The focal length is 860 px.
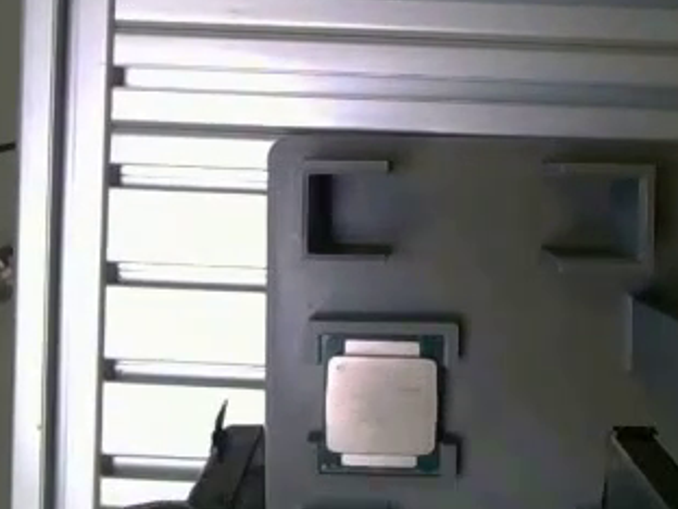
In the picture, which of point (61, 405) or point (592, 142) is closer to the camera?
point (592, 142)

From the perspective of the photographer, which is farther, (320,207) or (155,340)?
(155,340)

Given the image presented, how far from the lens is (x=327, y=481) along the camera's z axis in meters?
0.348

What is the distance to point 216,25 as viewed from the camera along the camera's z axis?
34.1 centimetres

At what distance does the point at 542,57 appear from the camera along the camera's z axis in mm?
335

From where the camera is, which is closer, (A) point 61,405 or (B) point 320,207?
(B) point 320,207

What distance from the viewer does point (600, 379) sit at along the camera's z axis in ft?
1.119

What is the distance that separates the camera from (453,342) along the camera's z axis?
330mm

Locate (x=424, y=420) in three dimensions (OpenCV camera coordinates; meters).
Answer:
(0.033, 0.063, 0.332)

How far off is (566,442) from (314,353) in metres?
0.107

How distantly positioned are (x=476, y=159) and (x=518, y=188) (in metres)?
0.020

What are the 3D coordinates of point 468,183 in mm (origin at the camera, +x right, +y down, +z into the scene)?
(51, -28, 336)

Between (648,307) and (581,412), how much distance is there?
0.053 m

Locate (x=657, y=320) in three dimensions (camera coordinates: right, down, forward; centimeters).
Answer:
(11.5, 2.4, 30.8)

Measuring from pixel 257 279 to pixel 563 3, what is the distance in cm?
16.5

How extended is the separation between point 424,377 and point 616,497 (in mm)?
189

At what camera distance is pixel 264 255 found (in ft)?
1.144

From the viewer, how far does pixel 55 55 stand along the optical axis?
1.128 ft

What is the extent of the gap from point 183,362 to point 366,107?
127 millimetres

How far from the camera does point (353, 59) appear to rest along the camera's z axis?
33.9 cm

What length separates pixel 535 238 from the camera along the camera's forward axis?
33.6cm
